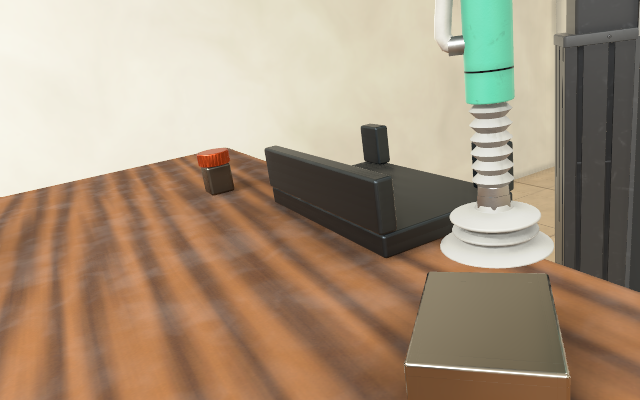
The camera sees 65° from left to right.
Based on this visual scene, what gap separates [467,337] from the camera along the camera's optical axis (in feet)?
0.759

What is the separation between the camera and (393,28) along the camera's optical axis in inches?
96.90

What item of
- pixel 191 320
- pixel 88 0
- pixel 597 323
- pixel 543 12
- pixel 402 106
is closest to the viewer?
pixel 597 323

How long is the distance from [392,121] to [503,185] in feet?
7.938

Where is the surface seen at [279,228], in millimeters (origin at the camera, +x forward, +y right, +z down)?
(496, -40, 28)

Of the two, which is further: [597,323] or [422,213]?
[422,213]

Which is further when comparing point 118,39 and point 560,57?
point 118,39

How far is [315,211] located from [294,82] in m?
1.871

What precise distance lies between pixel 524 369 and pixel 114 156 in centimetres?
199.8

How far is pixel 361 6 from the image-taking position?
2356mm

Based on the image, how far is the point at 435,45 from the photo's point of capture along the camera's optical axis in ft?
8.528

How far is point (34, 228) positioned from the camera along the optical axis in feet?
2.025

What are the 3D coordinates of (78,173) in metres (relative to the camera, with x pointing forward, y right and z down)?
(1.932, -0.921, -0.101)

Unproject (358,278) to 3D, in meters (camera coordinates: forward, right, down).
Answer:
(0.370, 0.028, 0.057)

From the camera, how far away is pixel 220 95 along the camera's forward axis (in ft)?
6.984

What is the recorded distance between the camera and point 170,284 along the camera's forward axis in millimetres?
405

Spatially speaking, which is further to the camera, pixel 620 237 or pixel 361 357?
pixel 620 237

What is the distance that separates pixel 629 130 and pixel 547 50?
8.404 feet

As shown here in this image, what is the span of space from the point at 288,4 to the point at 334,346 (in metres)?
2.118

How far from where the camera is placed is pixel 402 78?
8.346ft

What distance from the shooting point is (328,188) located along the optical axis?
44.4 centimetres

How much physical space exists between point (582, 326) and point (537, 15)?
3052 millimetres

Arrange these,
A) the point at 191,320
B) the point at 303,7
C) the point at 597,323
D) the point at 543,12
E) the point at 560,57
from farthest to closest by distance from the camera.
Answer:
the point at 543,12 > the point at 303,7 > the point at 560,57 > the point at 191,320 > the point at 597,323
